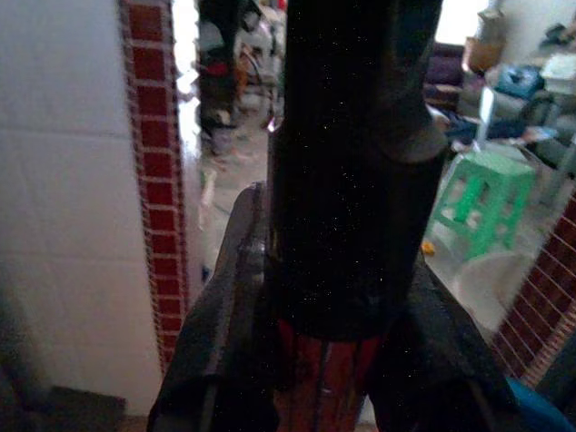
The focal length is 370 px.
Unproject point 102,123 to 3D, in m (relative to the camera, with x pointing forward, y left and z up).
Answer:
(0.546, 0.274, 0.136)

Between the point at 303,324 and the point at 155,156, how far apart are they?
0.56 meters

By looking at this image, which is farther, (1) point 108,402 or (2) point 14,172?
(1) point 108,402

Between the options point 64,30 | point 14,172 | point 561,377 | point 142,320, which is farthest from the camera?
point 561,377

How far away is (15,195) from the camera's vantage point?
0.61m

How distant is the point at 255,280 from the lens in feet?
0.21

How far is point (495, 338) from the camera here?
3.505 feet

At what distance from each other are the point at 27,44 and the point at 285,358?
0.60 metres

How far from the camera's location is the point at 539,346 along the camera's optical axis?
3.015 ft

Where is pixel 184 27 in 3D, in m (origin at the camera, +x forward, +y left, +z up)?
(0.535, 0.149, 0.274)

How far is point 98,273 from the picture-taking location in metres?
0.69

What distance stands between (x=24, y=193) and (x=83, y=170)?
4.60 inches

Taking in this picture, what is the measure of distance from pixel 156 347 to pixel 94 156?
1.414 ft

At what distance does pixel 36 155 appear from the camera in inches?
22.59

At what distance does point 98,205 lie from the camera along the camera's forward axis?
2.026 ft

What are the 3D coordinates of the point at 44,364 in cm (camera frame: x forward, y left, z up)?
(82.7, 54.2, -33.0)

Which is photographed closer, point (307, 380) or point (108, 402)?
point (307, 380)

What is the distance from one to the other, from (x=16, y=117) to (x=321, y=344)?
25.57 inches

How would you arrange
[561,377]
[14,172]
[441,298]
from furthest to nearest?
[561,377] > [14,172] > [441,298]

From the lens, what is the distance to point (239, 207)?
3.31 inches

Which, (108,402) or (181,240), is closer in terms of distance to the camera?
(181,240)

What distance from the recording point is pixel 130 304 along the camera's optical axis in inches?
28.77

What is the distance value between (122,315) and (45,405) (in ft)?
1.08
